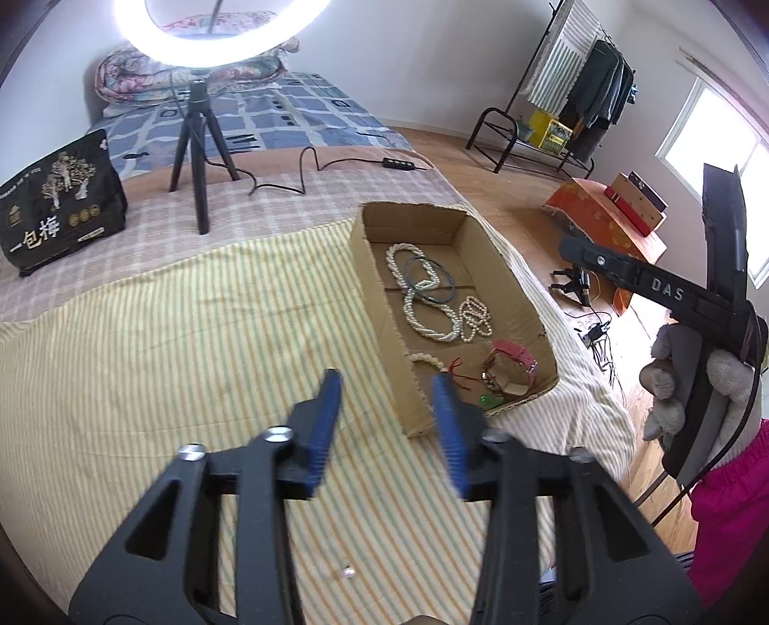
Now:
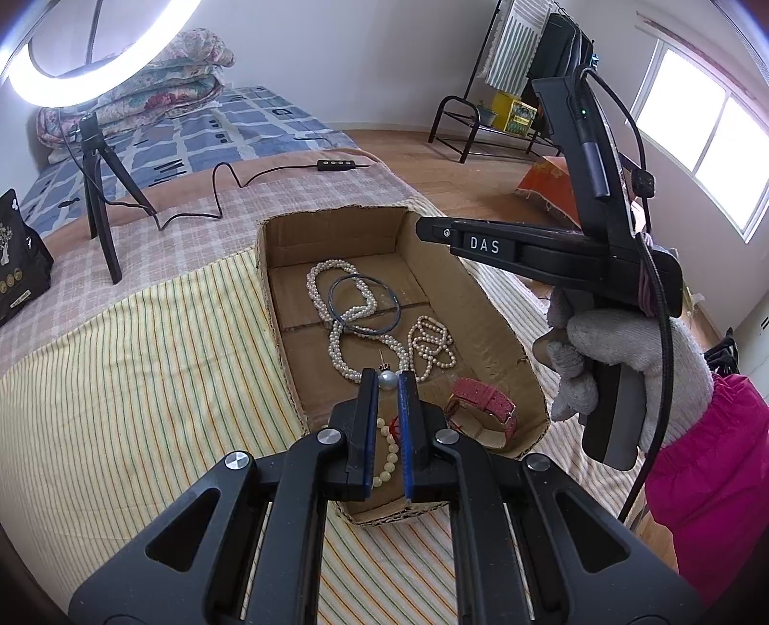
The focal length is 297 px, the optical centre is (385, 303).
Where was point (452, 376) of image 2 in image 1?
[489, 342]
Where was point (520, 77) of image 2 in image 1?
[561, 98]
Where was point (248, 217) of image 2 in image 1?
[328, 197]
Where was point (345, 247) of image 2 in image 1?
[414, 235]
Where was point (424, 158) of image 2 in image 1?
[460, 164]
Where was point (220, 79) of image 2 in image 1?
[284, 63]
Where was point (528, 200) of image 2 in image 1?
[553, 217]
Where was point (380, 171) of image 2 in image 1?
[436, 176]
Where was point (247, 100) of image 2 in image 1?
[305, 86]
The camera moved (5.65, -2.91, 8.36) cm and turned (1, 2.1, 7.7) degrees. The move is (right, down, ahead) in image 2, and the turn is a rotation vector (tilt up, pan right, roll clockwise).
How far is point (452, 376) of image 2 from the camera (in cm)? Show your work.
In image 1: (489, 342)
Lens distortion: small
Without the rotation = (489, 342) rotated by (-1, -2.1, -7.7) degrees = (482, 333)
Shift in y = 333 - 376 = -43 px
Pixels from centre = 333 - 303 = 30 px
Depth = (focal length * move down - pixels from centre * move ahead) / shift = (297 * (-2.91) - 30 * 8.36) / (-43) = (-864.27 - 250.8) / (-43) = -1115.07 / (-43) = 25.9 cm
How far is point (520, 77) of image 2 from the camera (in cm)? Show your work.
In image 1: (561, 98)
Lens distortion: too large to triangulate
Depth by eye: about 143.7 cm
